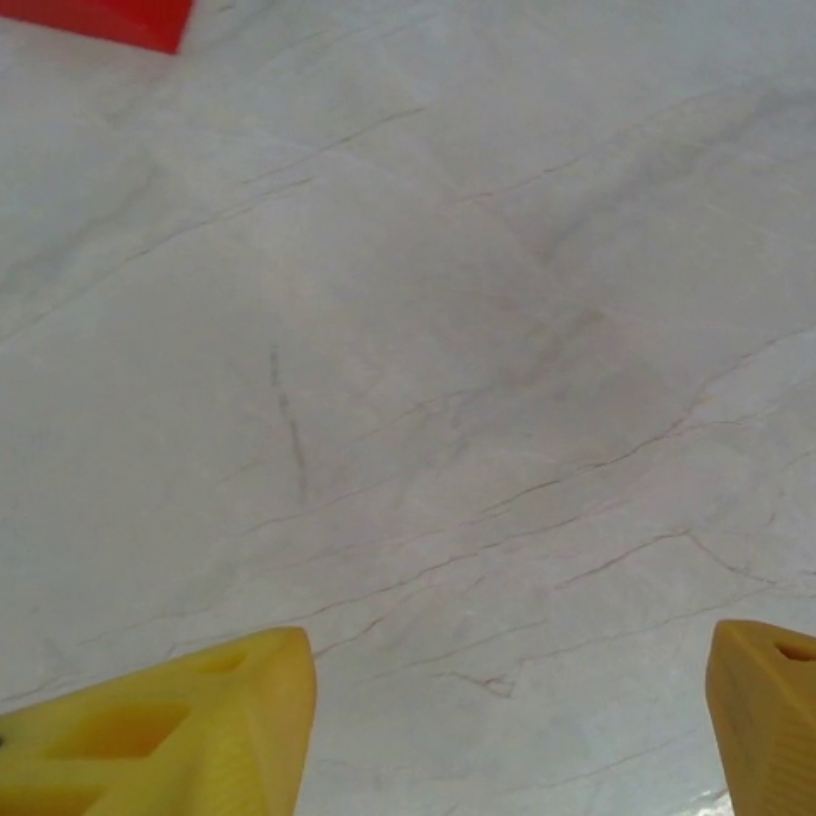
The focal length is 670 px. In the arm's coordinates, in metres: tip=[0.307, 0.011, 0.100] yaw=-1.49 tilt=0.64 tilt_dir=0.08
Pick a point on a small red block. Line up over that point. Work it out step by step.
Small red block: at (164, 29)
Spot straight below the gripper: (508, 598)
Offset right in the picture ≈ -0.102 m
Offset up in the picture ≈ 0.167 m
Picture right, in the arm's axes = (cos(yaw), sin(yaw)) = (cos(-1.49), sin(-1.49)) = (0.081, -0.997)
Picture up, in the arm's axes = (-sin(yaw), cos(yaw)) = (0.997, 0.081)
Move = offset right · picture right + offset up · picture up = -0.102 · (0.081, -0.997) + 0.167 · (0.997, 0.081) = (0.158, 0.115) m
Target = tip + move = (0.307, 0.011) + (0.158, 0.115) = (0.465, 0.126) m
Distance to move = √(0.158² + 0.115²) = 0.195 m
Lined up before moving (within 0.02 m)? 0.195 ≥ 0.02, so no
